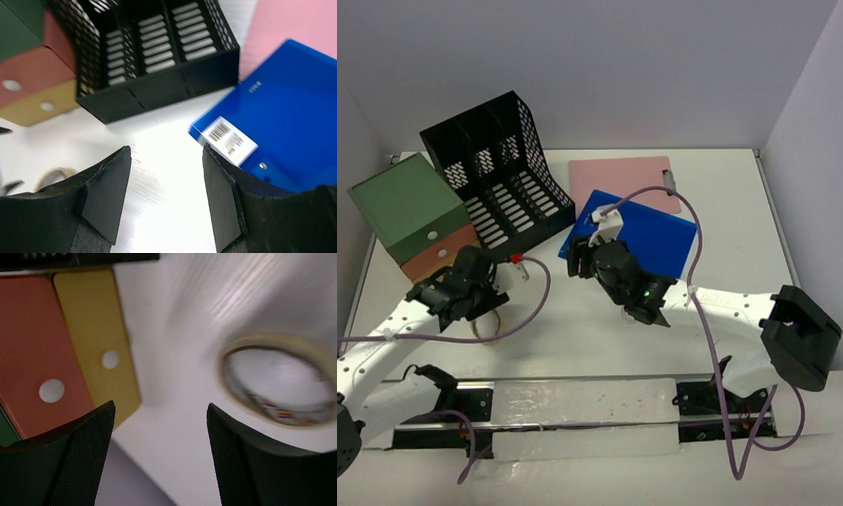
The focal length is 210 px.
Based on this photo, what's the distance between the spot at column 323, row 52 and the organizer located at column 153, row 58? Answer: 29.8 centimetres
How far from the camera would you say the spot at column 51, row 44 is? Answer: 29.6 centimetres
How far away does the organizer located at column 153, row 58 sit from the point where this was shot? Answer: 41.9 centimetres
